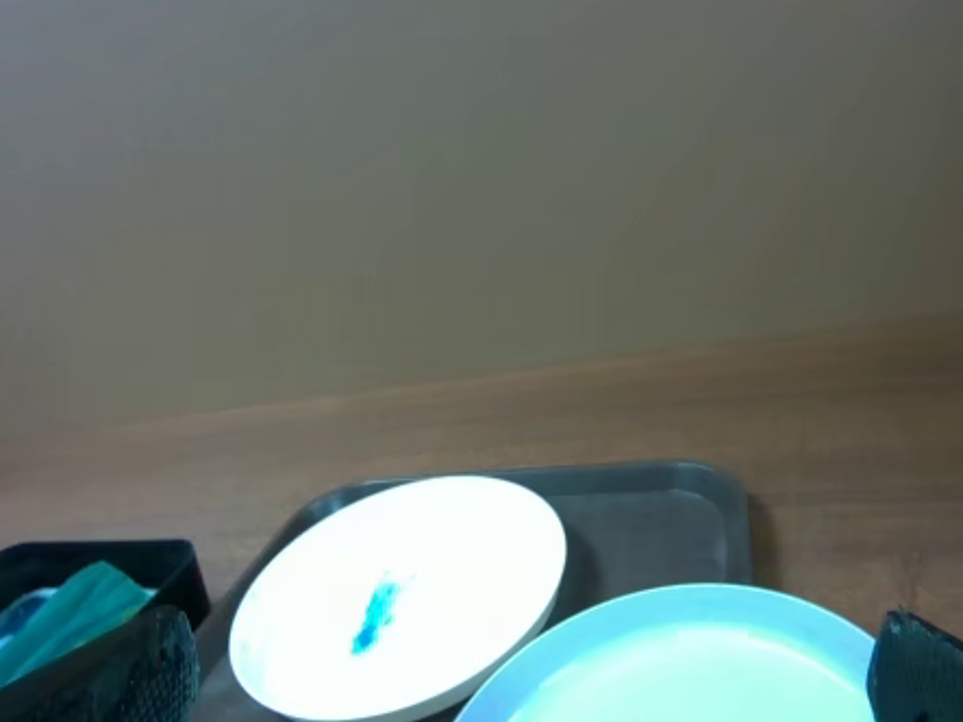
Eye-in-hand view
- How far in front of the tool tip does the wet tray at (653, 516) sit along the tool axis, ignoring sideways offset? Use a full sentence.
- The wet tray lies ahead of the gripper tips, along the gripper axis, by 274 mm.
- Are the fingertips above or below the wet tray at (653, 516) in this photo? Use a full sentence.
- The fingertips appear below the wet tray at (653, 516) in the photo.
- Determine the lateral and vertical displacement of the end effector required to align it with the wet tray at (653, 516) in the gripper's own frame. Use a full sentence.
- The alignment correction needed for the wet tray at (653, 516) in the gripper's frame is 69 mm to the right and 172 mm down.
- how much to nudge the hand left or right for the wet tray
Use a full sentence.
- The left/right displacement of the wet tray relative to the tool tip is 69 mm to the right.
